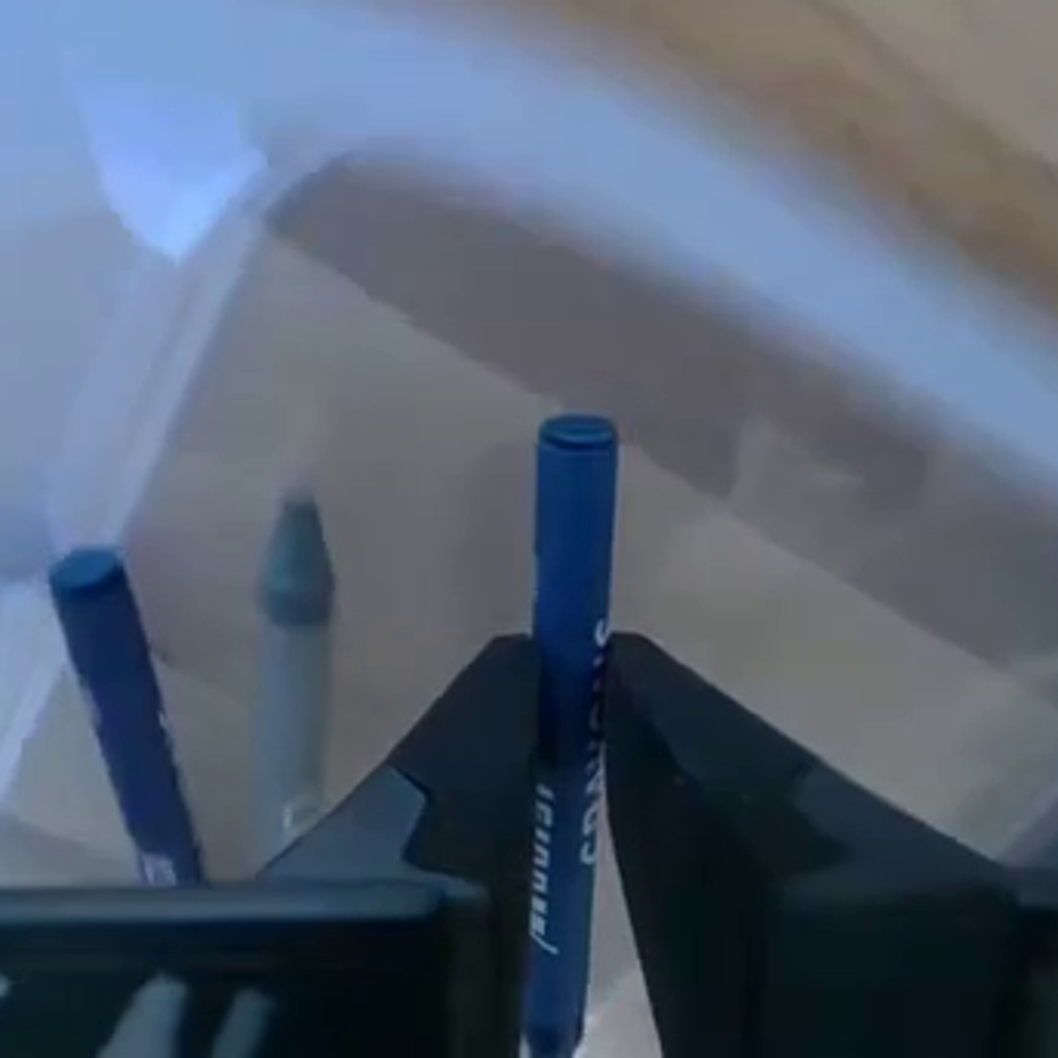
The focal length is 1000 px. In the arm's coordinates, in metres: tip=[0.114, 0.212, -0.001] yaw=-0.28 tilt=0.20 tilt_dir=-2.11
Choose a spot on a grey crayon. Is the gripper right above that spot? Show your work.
Grey crayon: pixel (287, 644)
Spot straight below the gripper: (576, 626)
Error right in the image ≈ -0.035 m
Error up in the image ≈ -0.003 m
Image right, in the arm's axes = (cos(yaw), sin(yaw)) = (cos(-0.28), sin(-0.28)) = (0.961, -0.276)
Image up, in the arm's axes = (-sin(yaw), cos(yaw)) = (0.276, 0.961)
Move = error right · image right + error up · image up = -0.035 · (0.961, -0.276) + (-0.003) · (0.276, 0.961) = (-0.034, 0.007) m
Goal = tip + move = (0.114, 0.212) + (-0.034, 0.007) = (0.080, 0.219) m
Distance to move = √((-0.034)² + 0.007²) = 0.035 m
Lined up (within 0.02 m)? 0.035 ≥ 0.02, so no
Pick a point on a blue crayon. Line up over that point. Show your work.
Blue crayon: pixel (570, 616)
Spot straight below the gripper: (576, 626)
Error right in the image ≈ -0.002 m
Error up in the image ≈ 0.014 m
Image right, in the arm's axes = (cos(yaw), sin(yaw)) = (cos(-0.28), sin(-0.28)) = (0.961, -0.276)
Image up, in the arm's axes = (-sin(yaw), cos(yaw)) = (0.276, 0.961)
Move = error right · image right + error up · image up = -0.002 · (0.961, -0.276) + 0.014 · (0.276, 0.961) = (0.002, 0.014) m
Goal = tip + move = (0.114, 0.212) + (0.002, 0.014) = (0.116, 0.226) m
Distance to move = √(0.002² + 0.014²) = 0.014 m
Lined up before the move (within 0.02 m)? 0.014 < 0.02, so yes
